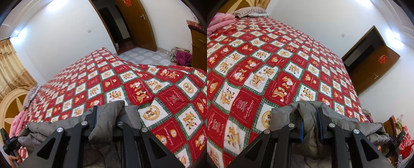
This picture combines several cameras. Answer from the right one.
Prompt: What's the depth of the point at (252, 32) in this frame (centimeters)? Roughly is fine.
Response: 36 cm

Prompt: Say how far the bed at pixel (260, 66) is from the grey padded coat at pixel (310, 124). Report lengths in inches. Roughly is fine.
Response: 11 in

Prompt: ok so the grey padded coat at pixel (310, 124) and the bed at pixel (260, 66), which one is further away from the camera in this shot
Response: the bed

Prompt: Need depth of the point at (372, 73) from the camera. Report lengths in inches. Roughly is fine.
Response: 71 in

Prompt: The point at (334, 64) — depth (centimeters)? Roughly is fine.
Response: 80 cm

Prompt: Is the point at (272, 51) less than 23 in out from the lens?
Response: yes

